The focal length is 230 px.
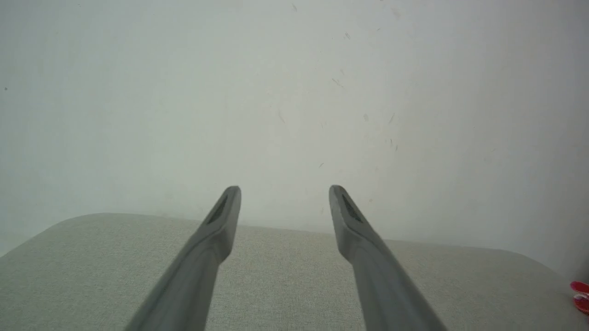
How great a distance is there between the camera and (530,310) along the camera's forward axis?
309 millimetres

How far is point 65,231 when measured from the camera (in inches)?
15.31

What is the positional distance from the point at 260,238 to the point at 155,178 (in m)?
0.33

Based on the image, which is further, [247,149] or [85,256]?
[247,149]

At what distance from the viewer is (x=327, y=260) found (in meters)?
0.37

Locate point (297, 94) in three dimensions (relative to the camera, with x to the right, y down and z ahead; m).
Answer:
(0.010, -0.146, 0.519)

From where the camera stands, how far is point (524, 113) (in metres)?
0.55

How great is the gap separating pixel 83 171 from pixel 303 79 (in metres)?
0.58

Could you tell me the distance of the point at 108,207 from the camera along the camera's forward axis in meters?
0.58

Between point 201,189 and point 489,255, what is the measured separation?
0.65m

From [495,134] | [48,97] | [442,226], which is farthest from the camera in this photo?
[442,226]

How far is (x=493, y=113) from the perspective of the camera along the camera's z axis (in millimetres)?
547

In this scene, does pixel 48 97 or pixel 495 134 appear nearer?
pixel 48 97

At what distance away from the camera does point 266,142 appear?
549mm

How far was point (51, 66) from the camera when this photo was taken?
18.74 inches

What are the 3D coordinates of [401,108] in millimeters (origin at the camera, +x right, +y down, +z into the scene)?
(257, -118, 539)

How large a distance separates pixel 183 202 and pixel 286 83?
0.40 meters

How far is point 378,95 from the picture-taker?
1.733ft

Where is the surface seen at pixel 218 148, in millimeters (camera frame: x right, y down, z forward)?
(-180, -24, 548)

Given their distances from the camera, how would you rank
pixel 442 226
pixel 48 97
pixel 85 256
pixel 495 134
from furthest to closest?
1. pixel 442 226
2. pixel 495 134
3. pixel 48 97
4. pixel 85 256

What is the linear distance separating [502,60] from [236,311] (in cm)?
73.3

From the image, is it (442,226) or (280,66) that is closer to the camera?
(280,66)

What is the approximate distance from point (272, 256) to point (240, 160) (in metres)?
0.26
